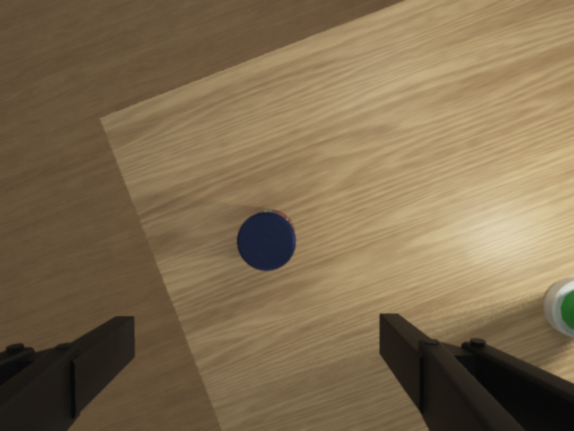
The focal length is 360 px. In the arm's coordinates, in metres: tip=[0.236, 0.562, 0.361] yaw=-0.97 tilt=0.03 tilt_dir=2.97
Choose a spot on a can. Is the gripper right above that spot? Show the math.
Can: pixel (266, 240)
Going straight down, the gripper lands at: (278, 245)
Offset right in the image ≈ -0.014 m
Offset up in the image ≈ 0.007 m
Image right, in the arm's axes = (cos(yaw), sin(yaw)) = (cos(-0.97), sin(-0.97)) = (0.565, -0.825)
Image up, in the arm's axes = (-sin(yaw), cos(yaw)) = (0.825, 0.565)
Move = offset right × image right + offset up × image up = -0.014 × (0.565, -0.825) + 0.007 × (0.825, 0.565) = (-0.002, 0.016) m
New position = tip + move = (0.236, 0.562) + (-0.002, 0.016) = (0.234, 0.578) m
Length of the move = √((-0.002)² + 0.016²) = 0.016 m
Lined up (within 0.02 m)? 0.016 < 0.02, so yes
